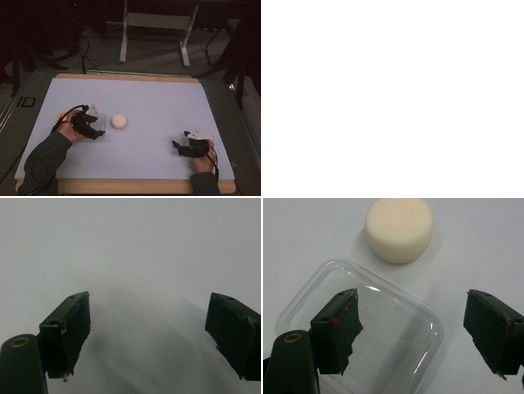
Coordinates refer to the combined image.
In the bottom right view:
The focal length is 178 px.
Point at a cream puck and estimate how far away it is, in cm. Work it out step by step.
Position in the image: (398, 229)
Endpoints: (366, 230), (432, 230)
Span in the image = 432 − 366 = 66 px
Actual span ≈ 5.9 cm
Distance = focal length × actual span / span in the image = 178 × 5.9 / 66 = 15.9 cm
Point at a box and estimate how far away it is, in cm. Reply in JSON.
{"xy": [366, 333], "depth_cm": 16.4}
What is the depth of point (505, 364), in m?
0.074
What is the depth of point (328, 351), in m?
0.071
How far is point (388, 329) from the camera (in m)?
0.164
